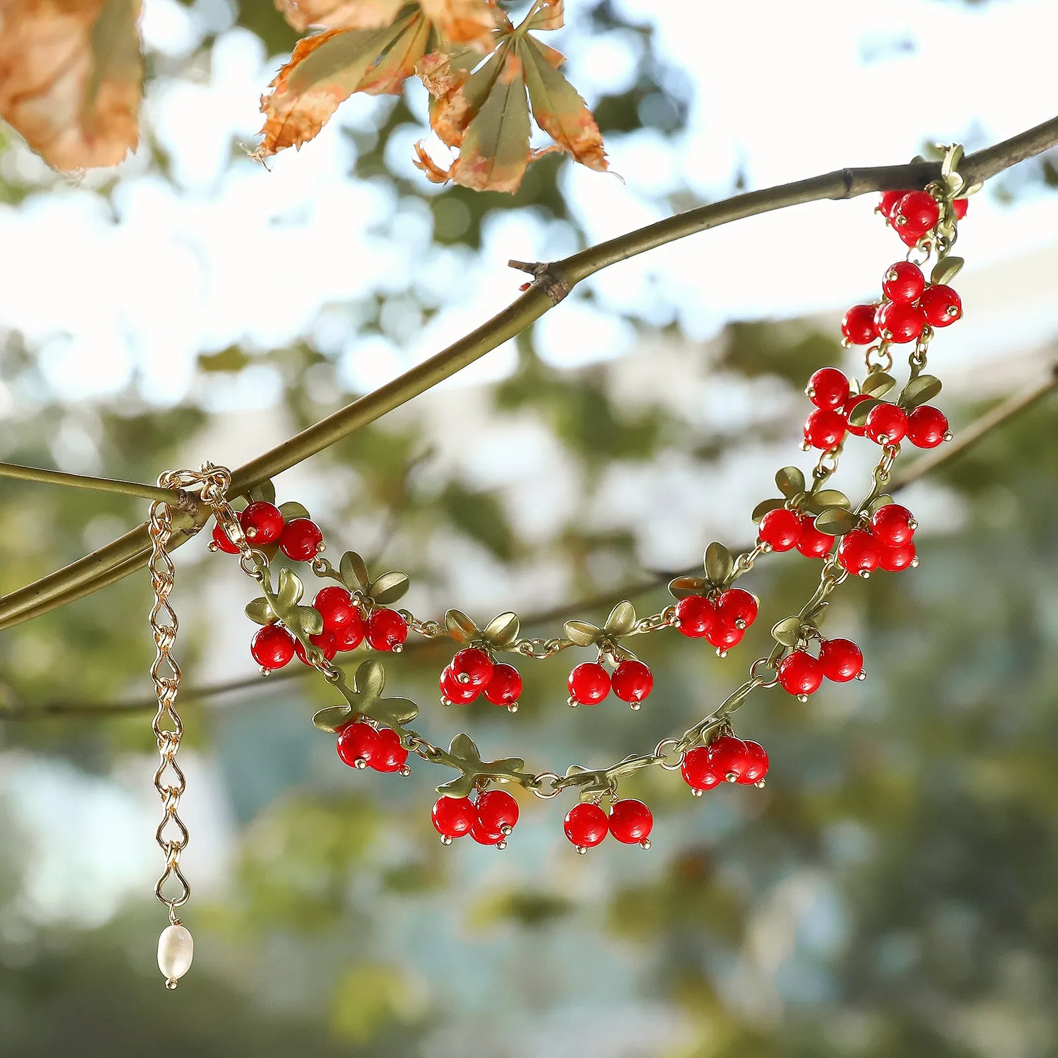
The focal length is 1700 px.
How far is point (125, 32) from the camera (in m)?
0.216
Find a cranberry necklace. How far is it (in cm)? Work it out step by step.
Pixel: (613, 660)
Edge pixels: (163, 807), (944, 419)
Apparent span = sqrt((944 - 163)^2 + (807 - 419)^2) = 872 px
Real span ≈ 13.5 cm
Depth = focal length * real span / apparent span = 1700 * 13.5 / 872 = 26.3 cm
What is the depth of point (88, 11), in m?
0.213
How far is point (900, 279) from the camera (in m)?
0.264
